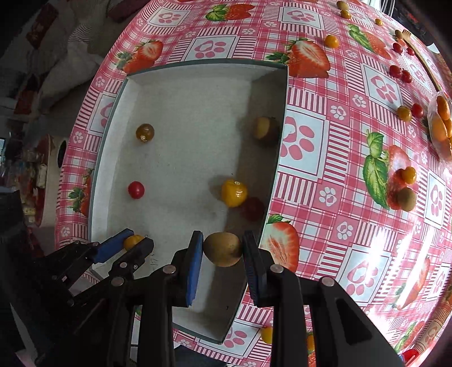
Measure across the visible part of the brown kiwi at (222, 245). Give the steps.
True size ≈ 2.4 cm
Endpoints: (222, 231), (222, 267)
Apparent size = 267 − 231 = 36 px
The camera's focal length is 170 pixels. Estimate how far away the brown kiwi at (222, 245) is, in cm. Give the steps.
Distance from the camera = focal length × true size ÷ apparent size = 170 × 2.4 ÷ 36 = 11.3 cm
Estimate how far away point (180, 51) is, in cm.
19.8
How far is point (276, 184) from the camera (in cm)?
16.0
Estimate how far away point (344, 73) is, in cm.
13.9
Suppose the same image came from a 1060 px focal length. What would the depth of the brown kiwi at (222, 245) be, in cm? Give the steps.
Distance from the camera = focal length × true size ÷ apparent size = 1060 × 2.4 ÷ 36 = 70.7 cm
